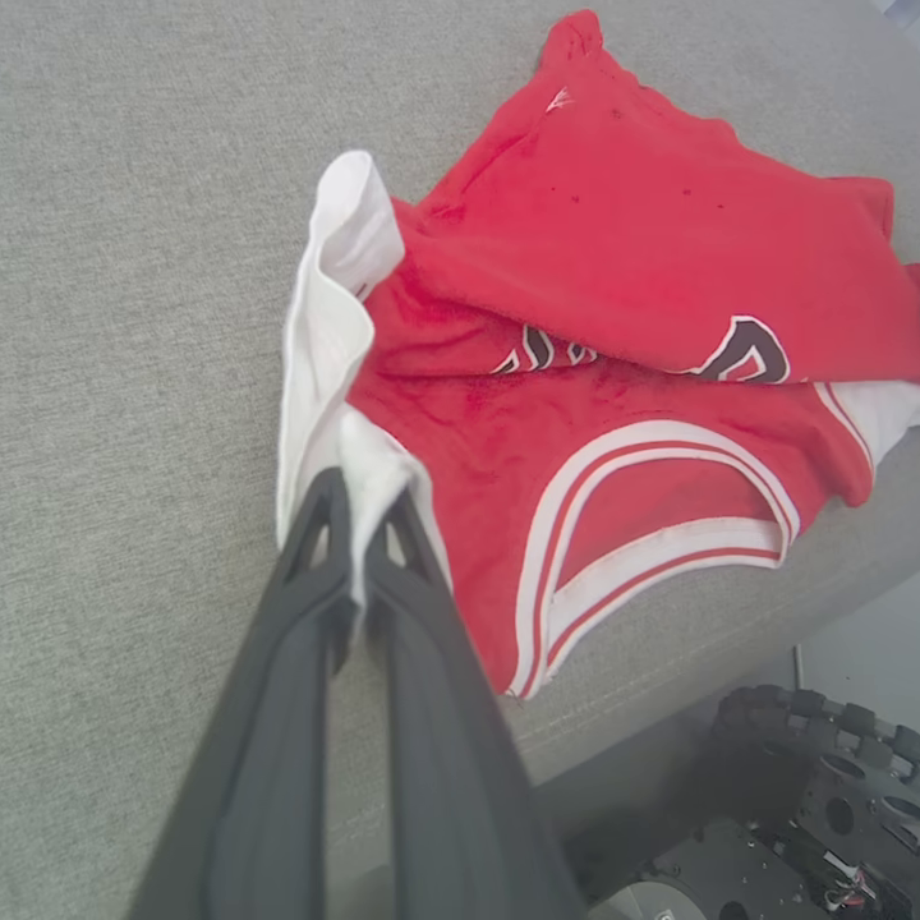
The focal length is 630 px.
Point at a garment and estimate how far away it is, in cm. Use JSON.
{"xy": [648, 353], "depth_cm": 25.5}
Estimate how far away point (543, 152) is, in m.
0.314
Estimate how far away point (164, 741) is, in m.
0.199
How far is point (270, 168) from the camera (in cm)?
27.7
